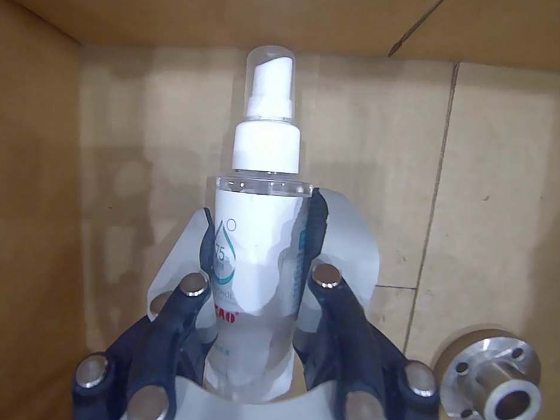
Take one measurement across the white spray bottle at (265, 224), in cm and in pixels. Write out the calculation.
True size ≈ 3.4 cm
Opposite edges: (214, 220), (304, 227)
Size in pixels = √((304 − 214)² + (227 − 220)²) = 90 px
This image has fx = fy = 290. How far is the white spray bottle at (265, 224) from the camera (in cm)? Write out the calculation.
Depth = focal length × true size / size in pixels = 290 × 3.4 / 90 = 11.0 cm
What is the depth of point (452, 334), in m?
0.143
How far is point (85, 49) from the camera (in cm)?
12.8
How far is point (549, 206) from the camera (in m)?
0.131
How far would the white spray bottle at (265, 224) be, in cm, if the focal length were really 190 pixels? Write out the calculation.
Depth = focal length × true size / size in pixels = 190 × 3.4 / 90 = 7.2 cm
